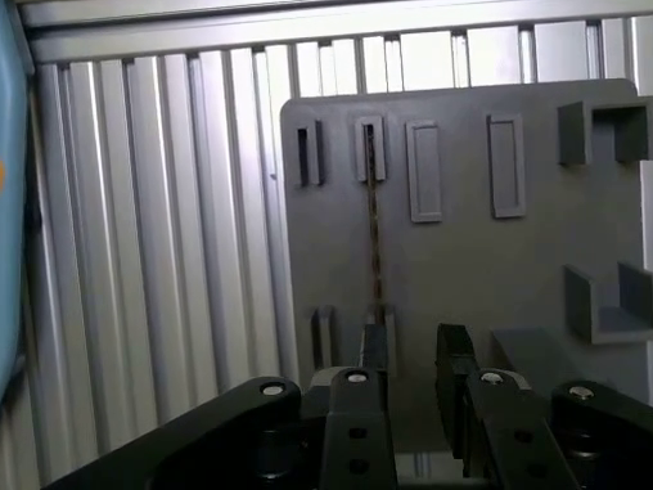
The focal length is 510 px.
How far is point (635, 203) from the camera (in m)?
0.294
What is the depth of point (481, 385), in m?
0.112
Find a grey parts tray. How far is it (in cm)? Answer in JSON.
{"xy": [508, 188], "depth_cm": 28.6}
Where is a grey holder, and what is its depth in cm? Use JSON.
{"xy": [634, 319], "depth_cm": 27.5}
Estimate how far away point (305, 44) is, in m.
0.300
